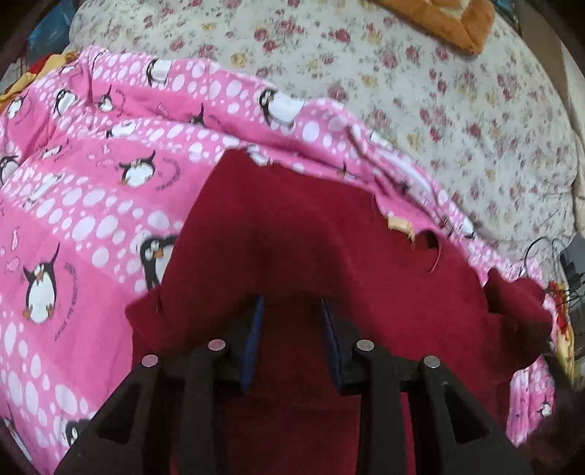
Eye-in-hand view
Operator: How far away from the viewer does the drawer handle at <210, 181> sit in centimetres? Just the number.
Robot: No drawer handle visible
Operator: Distance of the yellow label from the lens in centimetres? Just the number.
Robot: 23.4
Operator: Depth reading at the floral bedspread at <420, 91> in centimetres? Just the number.
Robot: 23.1
